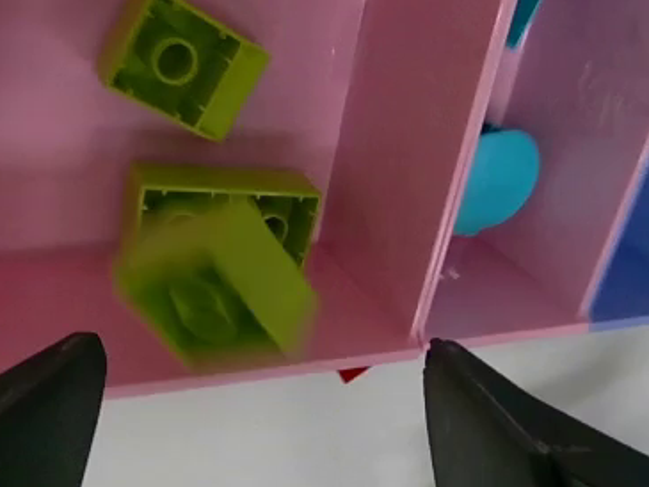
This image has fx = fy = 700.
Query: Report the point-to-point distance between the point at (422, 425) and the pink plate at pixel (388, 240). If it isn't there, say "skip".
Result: skip
Query: Give a pixel on the narrow pink container, and its distance along the optical axis in meters. If it isn't there, say "skip".
Result: (603, 107), 0.248 meters
Query: Point to a blurred lime lego, then give the depth in meters. If it isn't there, say "skip".
Result: (216, 285), 0.205 meters
